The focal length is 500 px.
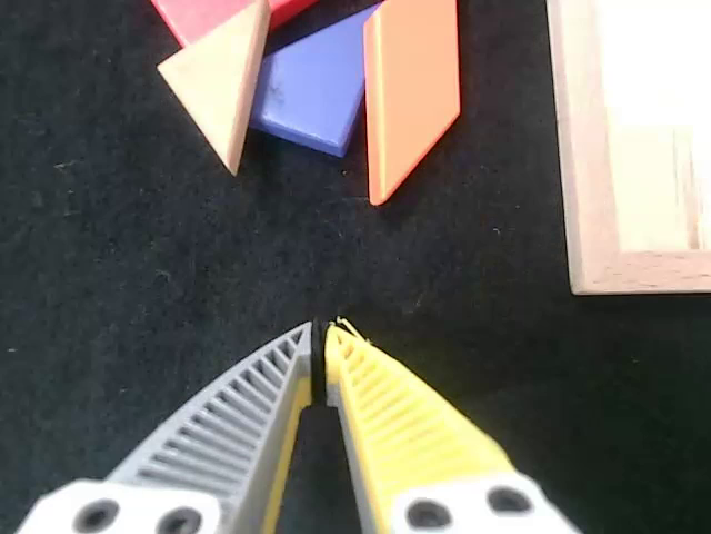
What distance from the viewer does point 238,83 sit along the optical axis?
0.426 feet

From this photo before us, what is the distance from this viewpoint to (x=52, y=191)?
0.477 ft

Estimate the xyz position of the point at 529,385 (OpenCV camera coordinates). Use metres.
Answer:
(0.049, 0.033, 0.134)

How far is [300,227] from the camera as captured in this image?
0.462 ft

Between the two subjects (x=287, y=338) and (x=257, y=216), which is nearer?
(x=287, y=338)

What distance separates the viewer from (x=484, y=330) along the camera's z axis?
0.136m

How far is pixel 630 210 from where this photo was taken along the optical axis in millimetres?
134

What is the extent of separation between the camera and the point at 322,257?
14.0 centimetres

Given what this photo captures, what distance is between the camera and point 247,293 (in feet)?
0.458

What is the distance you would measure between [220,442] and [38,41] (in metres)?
0.134

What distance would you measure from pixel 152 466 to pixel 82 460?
71 mm

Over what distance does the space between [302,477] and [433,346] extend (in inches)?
1.93

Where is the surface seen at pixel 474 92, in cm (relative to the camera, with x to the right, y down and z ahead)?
(3.7, -4.7, 14.2)

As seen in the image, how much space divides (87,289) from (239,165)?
5.5cm

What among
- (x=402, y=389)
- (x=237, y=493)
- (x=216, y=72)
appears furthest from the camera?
(x=216, y=72)

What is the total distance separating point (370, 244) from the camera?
5.49 inches

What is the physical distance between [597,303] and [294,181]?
0.088m

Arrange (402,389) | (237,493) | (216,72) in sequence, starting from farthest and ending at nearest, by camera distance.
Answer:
(216,72), (402,389), (237,493)

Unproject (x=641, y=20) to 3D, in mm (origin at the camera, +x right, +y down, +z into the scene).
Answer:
(83, -67, 141)

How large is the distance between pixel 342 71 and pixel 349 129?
1.6 centimetres

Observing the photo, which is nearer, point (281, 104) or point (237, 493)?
point (237, 493)

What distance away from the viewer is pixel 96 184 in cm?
14.5
